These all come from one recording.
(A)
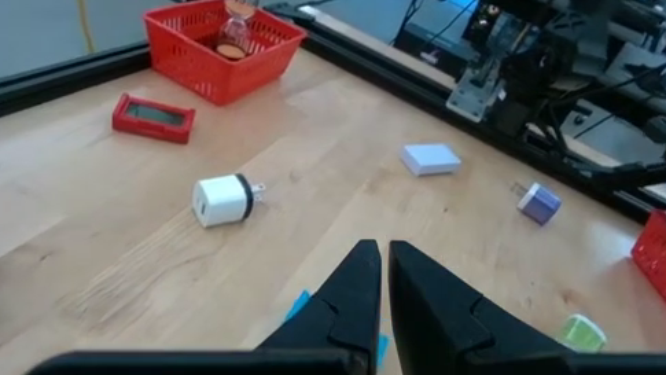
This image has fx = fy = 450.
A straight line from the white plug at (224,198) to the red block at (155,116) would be 12.5 centimeters long.
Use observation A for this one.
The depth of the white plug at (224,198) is 30.9 centimeters.
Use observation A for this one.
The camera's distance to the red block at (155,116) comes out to 38.0 centimeters.
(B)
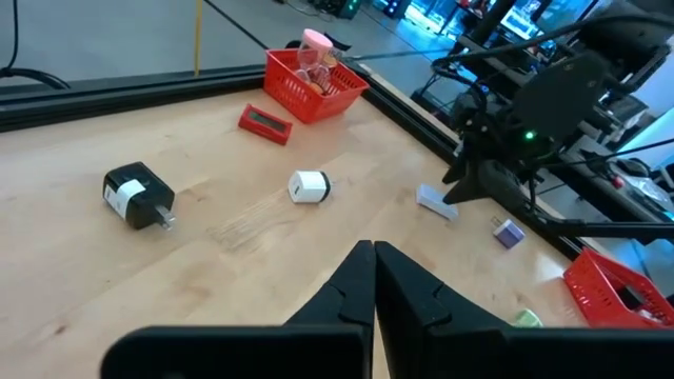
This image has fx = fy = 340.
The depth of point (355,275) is 8.0 centimeters.
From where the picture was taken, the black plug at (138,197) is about 24.1 centimeters away.
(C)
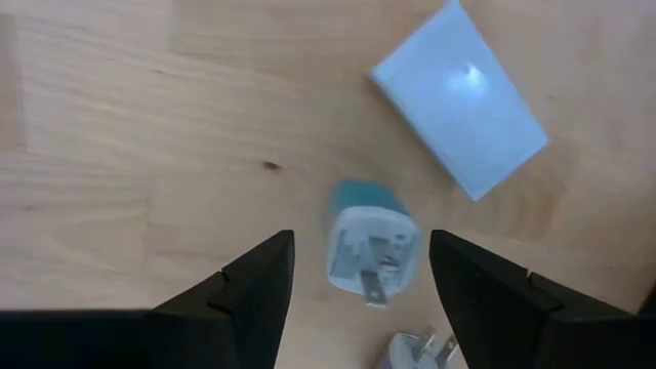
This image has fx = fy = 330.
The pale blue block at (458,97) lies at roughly 12.0 centimeters from the camera.
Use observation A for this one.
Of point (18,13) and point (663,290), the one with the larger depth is point (18,13).
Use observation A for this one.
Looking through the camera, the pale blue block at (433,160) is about 47.1 centimeters away.
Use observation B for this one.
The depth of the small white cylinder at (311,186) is 35.2 centimeters.
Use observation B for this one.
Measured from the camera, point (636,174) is 107.3 centimeters away.
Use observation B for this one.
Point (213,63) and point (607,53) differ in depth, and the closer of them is point (607,53).
